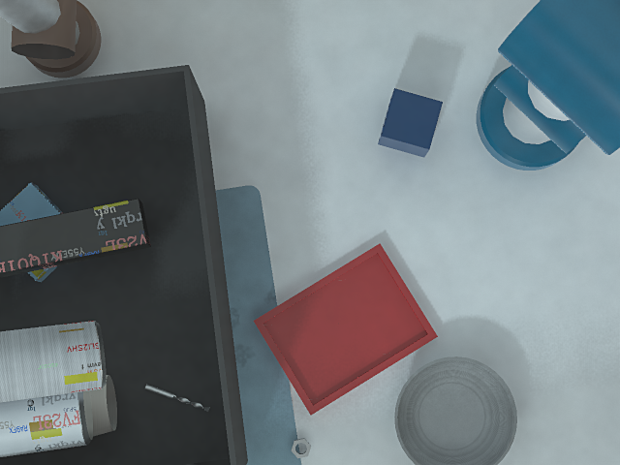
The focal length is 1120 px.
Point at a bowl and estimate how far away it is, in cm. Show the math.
Position in the image: (455, 414)
Edge pixels: (395, 410), (515, 410)
Size in pixels = 515 - 395 = 120 px
Real size ~ 12.8 cm
Distance from the camera = focal length * real size / size in pixels = 1120 * 12.8 / 120 = 119.5 cm
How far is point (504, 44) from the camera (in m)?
0.692
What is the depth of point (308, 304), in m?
1.226
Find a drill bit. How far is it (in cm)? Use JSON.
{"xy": [174, 396], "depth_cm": 121.1}
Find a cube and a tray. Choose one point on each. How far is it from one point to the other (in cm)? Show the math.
Cube: at (410, 123), depth ~ 119.4 cm
Tray: at (345, 328), depth ~ 122.4 cm
Offset in the image plane ~ 23.2 cm
Depth offset = 122.4 - 119.4 = 3.0 cm
Straight-line distance = sqrt(offset in the image plane**2 + depth offset**2) = sqrt(23.2**2 + 3.0**2) = 23.4 cm
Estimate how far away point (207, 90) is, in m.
1.252
